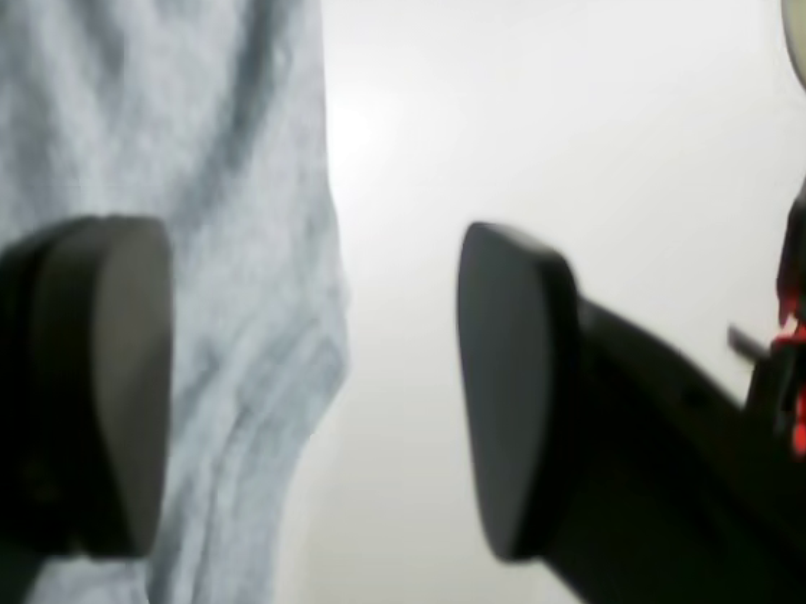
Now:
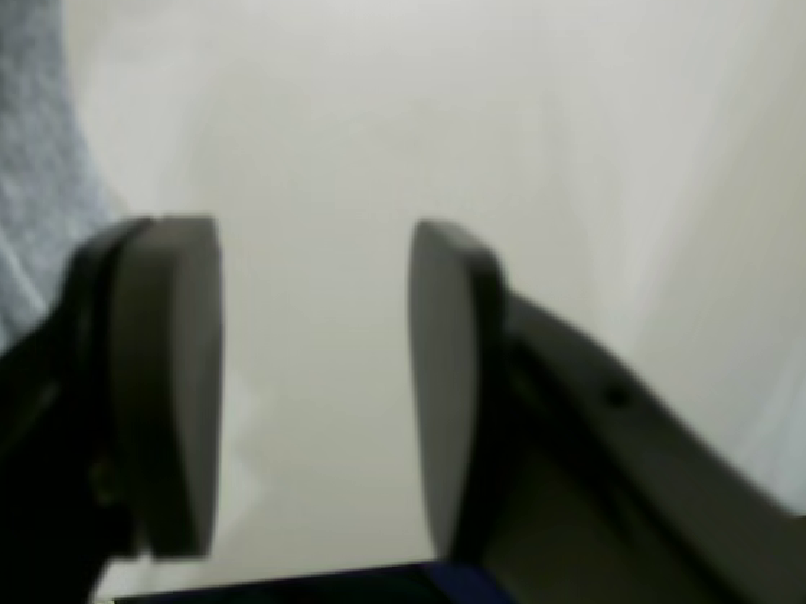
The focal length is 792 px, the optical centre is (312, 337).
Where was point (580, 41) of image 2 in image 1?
[421, 514]
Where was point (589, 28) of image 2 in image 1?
[427, 503]
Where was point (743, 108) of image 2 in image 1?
hidden
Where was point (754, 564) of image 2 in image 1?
on the gripper
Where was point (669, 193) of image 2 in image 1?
out of view
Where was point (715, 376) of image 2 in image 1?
out of view
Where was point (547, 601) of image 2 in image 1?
on the gripper
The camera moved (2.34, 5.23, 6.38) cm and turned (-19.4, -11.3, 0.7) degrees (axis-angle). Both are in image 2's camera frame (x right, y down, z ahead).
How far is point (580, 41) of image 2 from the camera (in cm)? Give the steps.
Match in image 1: (421, 514)
Lens distortion: small
Corrected for the turn = (421, 514) rotated by (19.4, 11.3, -0.7) degrees = (585, 241)
Disparity in y = 241 - 41 = 200 px
Pixels from centre = 241 - 337 = -96 px
Depth = (focal length * move down - pixels from centre * move ahead) / disparity = (792 * 5.23 - (-96) * 6.38) / 200 = (4142.16 - (-612.48)) / 200 = 4754.64 / 200 = 23.8 cm
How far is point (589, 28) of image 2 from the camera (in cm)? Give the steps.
Match in image 1: (427, 503)
Lens distortion: small
Corrected for the turn = (427, 503) rotated by (19.4, 11.3, -0.7) degrees = (593, 230)
Disparity in y = 230 - 28 = 202 px
Pixels from centre = 230 - 337 = -107 px
Depth = (focal length * move down - pixels from centre * move ahead) / disparity = (792 * 5.23 - (-107) * 6.38) / 202 = (4142.16 - (-682.66)) / 202 = 4824.82 / 202 = 23.9 cm
